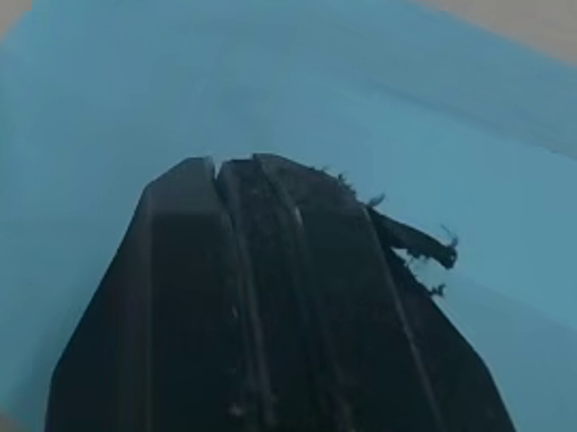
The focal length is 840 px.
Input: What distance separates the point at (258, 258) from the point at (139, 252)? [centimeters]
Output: 1.0 cm.
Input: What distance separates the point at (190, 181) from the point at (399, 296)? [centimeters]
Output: 2.3 cm.
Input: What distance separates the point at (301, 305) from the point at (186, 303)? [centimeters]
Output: 0.9 cm.
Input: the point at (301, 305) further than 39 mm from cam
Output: Yes.
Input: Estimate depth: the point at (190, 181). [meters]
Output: 0.079 m.
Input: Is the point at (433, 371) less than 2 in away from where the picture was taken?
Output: No.
